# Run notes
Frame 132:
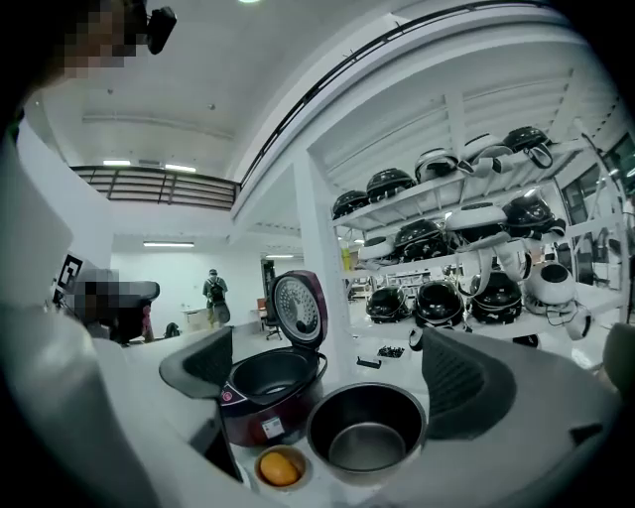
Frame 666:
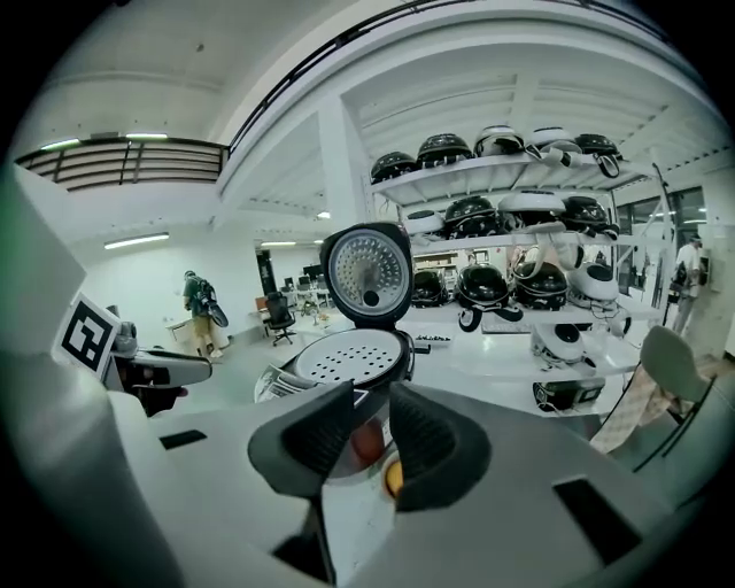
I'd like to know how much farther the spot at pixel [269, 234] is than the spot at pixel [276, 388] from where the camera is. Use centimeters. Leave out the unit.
440
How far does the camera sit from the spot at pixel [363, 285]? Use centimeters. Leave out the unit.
49
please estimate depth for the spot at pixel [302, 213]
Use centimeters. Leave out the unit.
360
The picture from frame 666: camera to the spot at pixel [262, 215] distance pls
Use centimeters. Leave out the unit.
302
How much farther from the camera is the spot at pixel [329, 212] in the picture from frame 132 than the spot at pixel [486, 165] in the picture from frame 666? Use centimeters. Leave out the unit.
56
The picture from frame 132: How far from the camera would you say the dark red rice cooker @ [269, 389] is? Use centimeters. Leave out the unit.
42
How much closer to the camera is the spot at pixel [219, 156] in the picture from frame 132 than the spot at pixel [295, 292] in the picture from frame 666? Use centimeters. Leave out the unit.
201
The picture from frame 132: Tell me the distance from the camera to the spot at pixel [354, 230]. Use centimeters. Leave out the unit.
151
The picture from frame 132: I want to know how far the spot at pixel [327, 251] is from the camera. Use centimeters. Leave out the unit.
119
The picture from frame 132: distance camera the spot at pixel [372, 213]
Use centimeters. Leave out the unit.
109
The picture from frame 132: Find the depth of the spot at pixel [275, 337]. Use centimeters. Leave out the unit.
356
